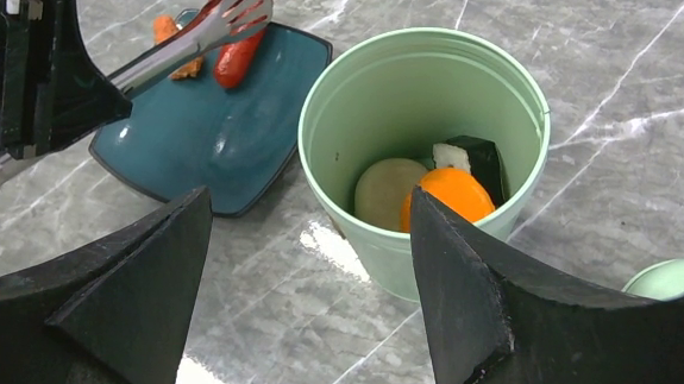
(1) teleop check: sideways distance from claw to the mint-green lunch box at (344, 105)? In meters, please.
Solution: 0.015 meters to the right.
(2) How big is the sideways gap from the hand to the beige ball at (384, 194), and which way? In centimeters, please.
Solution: 4.4 centimeters to the right.
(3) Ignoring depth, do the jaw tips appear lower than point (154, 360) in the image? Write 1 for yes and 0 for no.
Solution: 0.
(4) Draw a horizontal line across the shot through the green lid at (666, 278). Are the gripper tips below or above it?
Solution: Above.
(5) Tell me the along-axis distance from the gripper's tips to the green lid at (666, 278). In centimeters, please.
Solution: 3.2 centimeters.
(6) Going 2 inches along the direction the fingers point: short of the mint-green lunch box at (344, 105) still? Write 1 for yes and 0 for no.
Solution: 1
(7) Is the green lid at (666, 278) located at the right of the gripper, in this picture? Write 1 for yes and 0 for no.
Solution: 1
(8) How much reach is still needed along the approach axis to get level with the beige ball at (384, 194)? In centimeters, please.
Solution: 8.8 centimeters.
